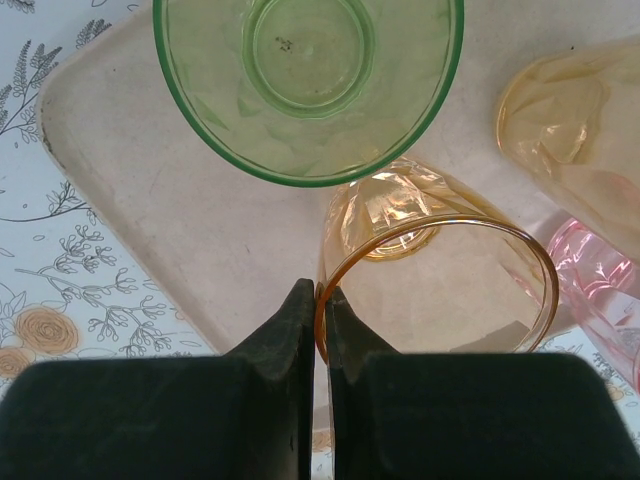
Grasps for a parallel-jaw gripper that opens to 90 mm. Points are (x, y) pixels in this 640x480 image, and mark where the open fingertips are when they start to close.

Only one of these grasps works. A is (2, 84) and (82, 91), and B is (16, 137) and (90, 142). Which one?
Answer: B

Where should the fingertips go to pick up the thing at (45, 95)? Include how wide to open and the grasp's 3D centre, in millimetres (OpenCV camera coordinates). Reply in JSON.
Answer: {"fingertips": [[24, 131], [79, 135]], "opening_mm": 28, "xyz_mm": [-135, -55, 198]}

